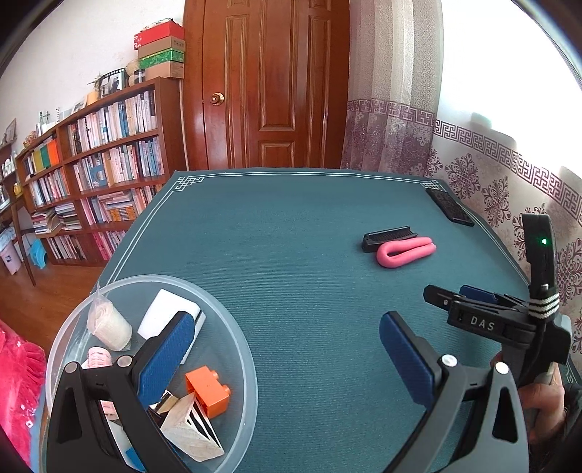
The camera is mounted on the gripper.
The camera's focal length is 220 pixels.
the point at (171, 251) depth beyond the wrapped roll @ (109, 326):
142mm
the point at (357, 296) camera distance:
239mm
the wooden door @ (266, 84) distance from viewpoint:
880mm
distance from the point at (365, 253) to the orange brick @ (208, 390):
254mm
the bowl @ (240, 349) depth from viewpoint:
154mm
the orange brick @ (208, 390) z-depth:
126mm
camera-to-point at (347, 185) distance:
472mm
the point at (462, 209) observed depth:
414mm
